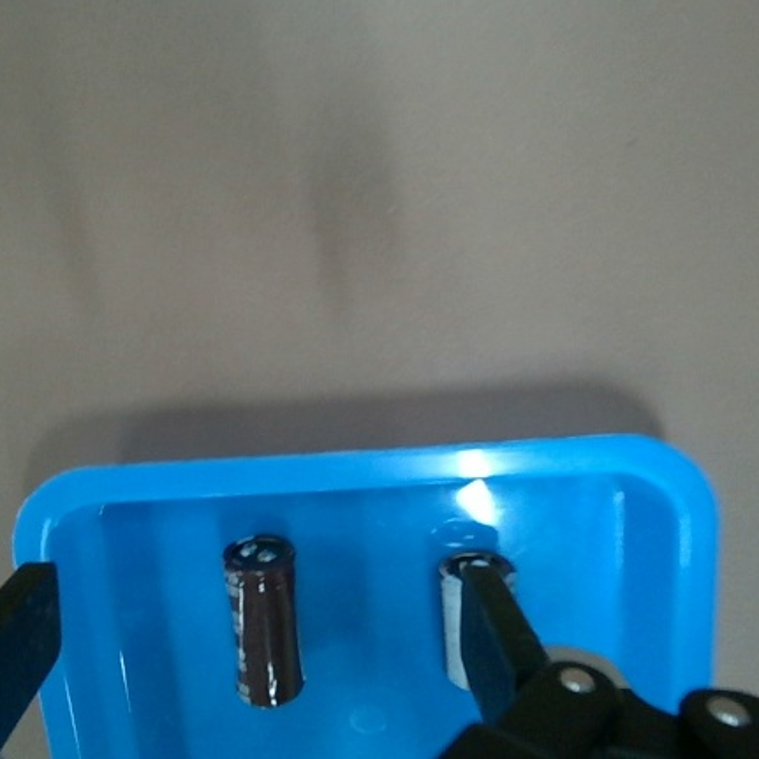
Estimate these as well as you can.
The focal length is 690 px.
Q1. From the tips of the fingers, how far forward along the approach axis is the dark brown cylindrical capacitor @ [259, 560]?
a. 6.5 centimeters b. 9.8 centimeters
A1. b

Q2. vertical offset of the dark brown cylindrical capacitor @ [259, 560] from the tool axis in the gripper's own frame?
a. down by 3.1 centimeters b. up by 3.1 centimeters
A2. a

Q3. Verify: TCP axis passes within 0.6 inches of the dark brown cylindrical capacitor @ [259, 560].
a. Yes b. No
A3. b

